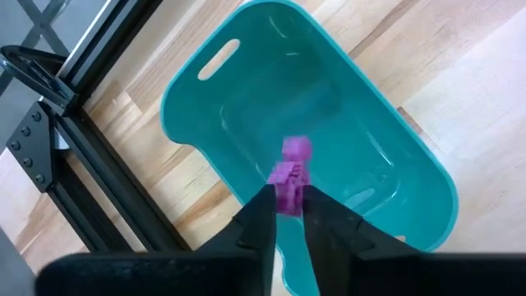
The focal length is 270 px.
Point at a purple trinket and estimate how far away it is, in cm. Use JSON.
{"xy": [289, 174], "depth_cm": 10.6}
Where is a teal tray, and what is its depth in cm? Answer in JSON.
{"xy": [246, 90], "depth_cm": 19.7}
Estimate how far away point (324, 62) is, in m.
0.168
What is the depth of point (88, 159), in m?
0.228
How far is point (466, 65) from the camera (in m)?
0.163
